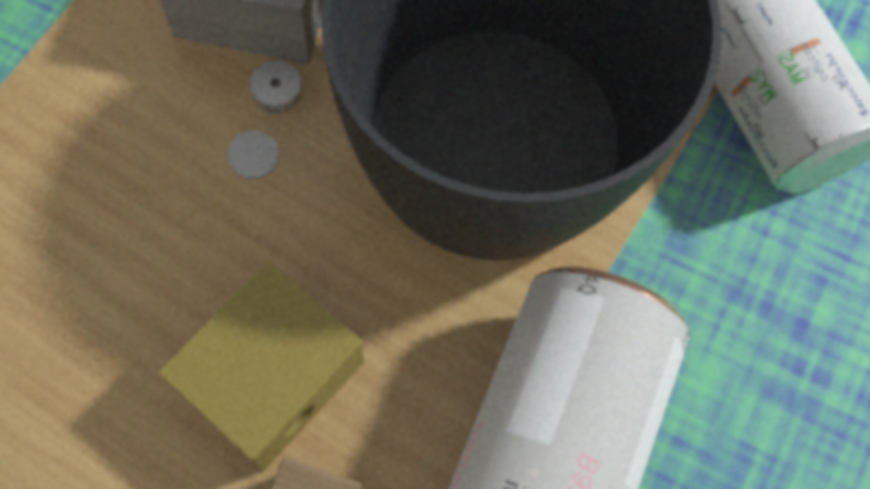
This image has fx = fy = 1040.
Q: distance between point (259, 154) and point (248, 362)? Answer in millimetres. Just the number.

113

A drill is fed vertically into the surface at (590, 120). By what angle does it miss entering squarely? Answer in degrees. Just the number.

0

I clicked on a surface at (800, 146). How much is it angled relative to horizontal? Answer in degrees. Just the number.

51

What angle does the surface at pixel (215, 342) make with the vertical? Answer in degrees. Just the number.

90

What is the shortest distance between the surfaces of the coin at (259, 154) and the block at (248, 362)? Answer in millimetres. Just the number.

53

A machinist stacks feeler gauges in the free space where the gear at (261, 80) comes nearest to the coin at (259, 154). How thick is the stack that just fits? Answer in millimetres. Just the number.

11

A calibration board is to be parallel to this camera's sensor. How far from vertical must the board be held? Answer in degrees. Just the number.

70

